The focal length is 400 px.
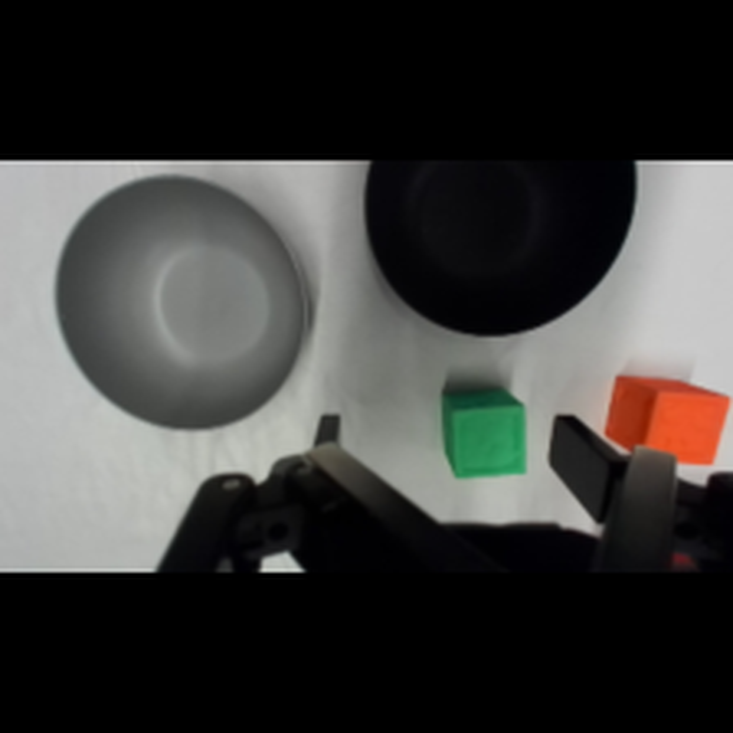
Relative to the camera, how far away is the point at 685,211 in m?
0.312

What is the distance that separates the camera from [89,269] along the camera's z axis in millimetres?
284

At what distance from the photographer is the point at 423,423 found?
349mm

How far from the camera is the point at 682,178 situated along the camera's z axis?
1.007ft

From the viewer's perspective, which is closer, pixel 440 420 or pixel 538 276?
pixel 538 276

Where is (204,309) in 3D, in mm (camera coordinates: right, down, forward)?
(-137, -52, 331)

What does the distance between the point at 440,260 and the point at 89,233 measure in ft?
0.828

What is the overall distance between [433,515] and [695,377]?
0.837ft

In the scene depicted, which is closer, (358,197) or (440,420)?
(358,197)

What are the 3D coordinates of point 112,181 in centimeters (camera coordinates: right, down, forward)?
(-20.2, -15.1, 31.3)

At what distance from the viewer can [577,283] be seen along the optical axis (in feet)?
0.894

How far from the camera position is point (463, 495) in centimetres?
36.2

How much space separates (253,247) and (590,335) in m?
0.287

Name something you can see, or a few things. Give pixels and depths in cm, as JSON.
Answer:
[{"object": "orange-red cube", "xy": [669, 417], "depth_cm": 28.8}, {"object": "small green cube", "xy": [485, 430], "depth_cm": 29.8}, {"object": "glossy black bowl", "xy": [499, 243], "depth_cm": 31.6}]

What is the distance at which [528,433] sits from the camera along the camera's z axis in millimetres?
350

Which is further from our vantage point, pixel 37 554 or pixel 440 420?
pixel 37 554

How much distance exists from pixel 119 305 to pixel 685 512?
357mm

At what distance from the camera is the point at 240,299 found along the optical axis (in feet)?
1.082
